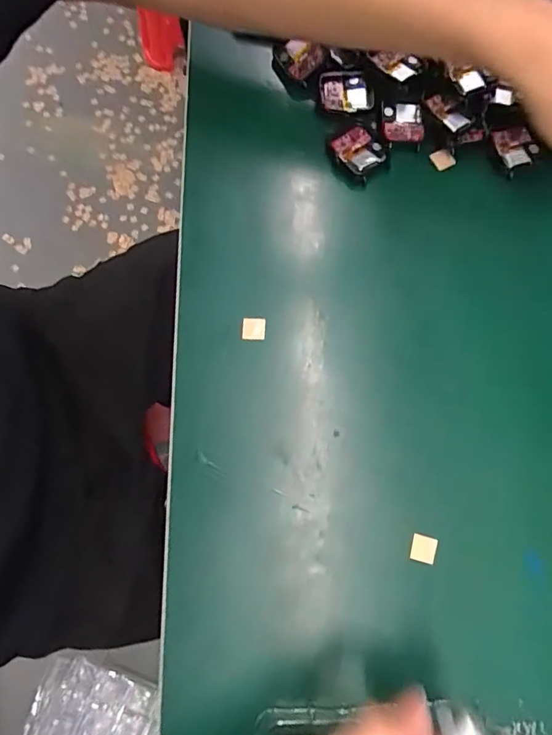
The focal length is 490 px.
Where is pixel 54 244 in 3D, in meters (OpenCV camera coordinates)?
(-0.528, -0.293, 1.180)

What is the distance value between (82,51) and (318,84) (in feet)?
4.165

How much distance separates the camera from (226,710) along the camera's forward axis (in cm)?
30.0

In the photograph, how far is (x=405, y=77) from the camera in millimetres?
396

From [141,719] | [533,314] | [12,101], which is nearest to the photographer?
[533,314]

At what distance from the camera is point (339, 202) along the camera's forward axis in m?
0.496

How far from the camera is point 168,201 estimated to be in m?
1.226

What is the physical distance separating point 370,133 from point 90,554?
18.33 inches

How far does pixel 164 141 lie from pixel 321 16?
3.445 feet

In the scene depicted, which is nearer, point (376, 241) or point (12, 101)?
point (376, 241)

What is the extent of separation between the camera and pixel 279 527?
0.322 m

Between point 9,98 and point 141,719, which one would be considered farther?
point 9,98

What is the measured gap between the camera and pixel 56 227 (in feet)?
3.905

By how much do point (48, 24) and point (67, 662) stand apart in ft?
5.196

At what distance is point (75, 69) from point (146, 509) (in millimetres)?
1305

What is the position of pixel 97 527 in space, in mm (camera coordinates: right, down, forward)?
(-183, 163, 505)

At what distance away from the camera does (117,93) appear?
51.72 inches

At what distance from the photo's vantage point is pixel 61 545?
489 mm

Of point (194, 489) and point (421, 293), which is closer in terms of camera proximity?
point (194, 489)

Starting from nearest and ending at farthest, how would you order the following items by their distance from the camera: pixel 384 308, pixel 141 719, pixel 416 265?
pixel 416 265 → pixel 384 308 → pixel 141 719

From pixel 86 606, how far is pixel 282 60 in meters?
0.538

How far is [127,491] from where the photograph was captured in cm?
52.4

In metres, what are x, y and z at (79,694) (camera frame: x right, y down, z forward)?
(-0.348, 0.577, 0.874)
